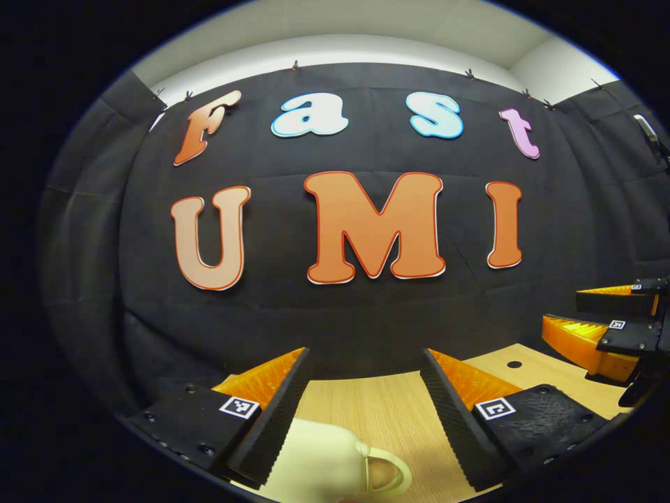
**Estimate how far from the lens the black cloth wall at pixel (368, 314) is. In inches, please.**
23.4 inches.

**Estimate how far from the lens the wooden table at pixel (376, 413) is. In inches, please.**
17.2 inches.

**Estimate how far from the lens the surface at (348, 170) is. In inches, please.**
22.4 inches.

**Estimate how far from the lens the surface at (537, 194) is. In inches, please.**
21.5 inches.

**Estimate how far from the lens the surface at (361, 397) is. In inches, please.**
20.6 inches.

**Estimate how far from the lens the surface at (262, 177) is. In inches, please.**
22.6 inches.

